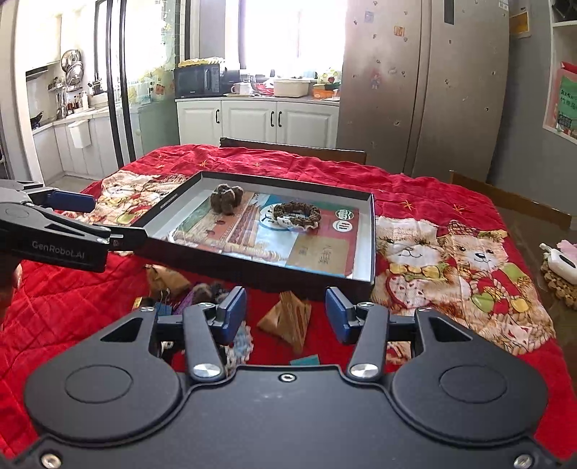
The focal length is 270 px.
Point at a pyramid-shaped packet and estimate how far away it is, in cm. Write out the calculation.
Position in the image: (287, 319)
Edges: (280, 337), (305, 301)
Span in the image = sqrt((305 - 280)^2 + (337 - 301)^2) = 44 px
True span ≈ 4.1 cm
Depth = focal length * true span / span in the image = 270 * 4.1 / 44 = 25.2 cm
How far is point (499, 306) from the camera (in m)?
0.260
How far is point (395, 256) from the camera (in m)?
0.357
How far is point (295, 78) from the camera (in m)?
1.712
